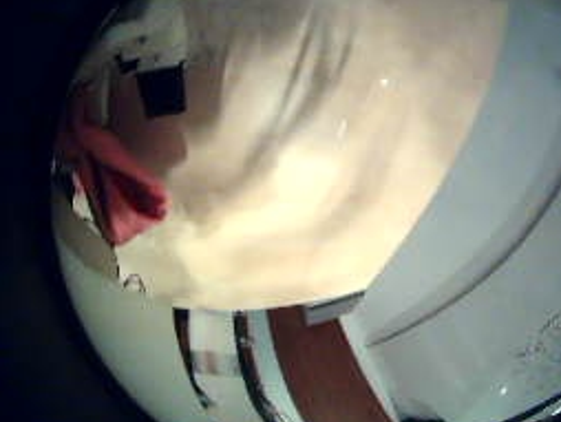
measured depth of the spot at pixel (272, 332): 48.8 inches
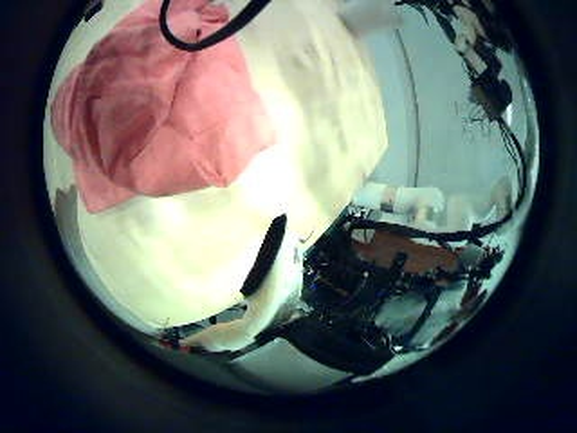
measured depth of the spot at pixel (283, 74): 8.8 inches
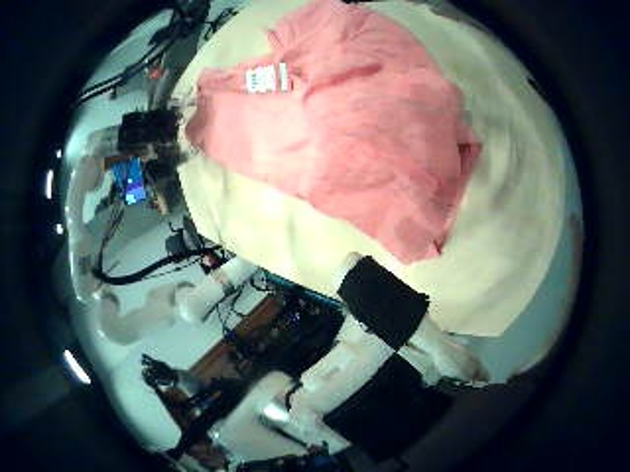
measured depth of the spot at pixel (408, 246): 5.1 inches
